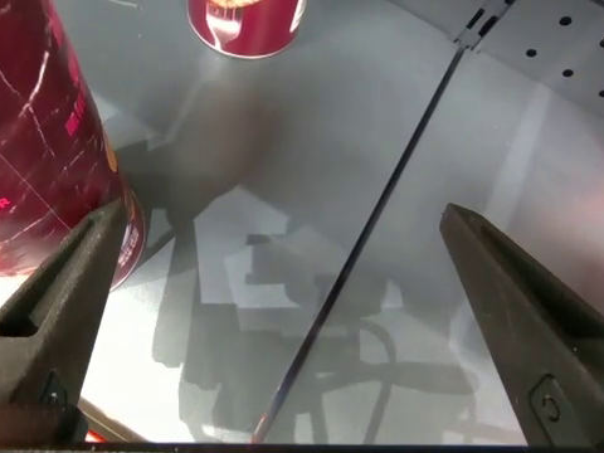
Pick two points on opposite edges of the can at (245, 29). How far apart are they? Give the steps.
Physical size ≈ 6.3 cm
Edges: (193, 29), (297, 29)
Size in pixels = 297 − 193 = 104 px
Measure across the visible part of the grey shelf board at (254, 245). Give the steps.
Physical size ≈ 20.3 cm
Edges: (254, 62), (254, 425)
Size in pixels = 425 − 62 = 363 px
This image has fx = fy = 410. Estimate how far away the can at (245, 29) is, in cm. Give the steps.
Depth = focal length × physical size ÷ size in pixels = 410 × 6.3 ÷ 104 = 24.8 cm
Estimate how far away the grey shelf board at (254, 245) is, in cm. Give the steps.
Depth = focal length × physical size ÷ size in pixels = 410 × 20.3 ÷ 363 = 22.9 cm
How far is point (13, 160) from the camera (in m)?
0.10
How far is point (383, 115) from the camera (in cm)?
25.7
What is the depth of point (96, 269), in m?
0.10
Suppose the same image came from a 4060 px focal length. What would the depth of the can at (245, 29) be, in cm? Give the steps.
Depth = focal length × physical size ÷ size in pixels = 4060 × 6.3 ÷ 104 = 245.9 cm
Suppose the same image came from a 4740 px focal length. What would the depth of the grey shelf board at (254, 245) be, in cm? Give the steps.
Depth = focal length × physical size ÷ size in pixels = 4740 × 20.3 ÷ 363 = 265.1 cm
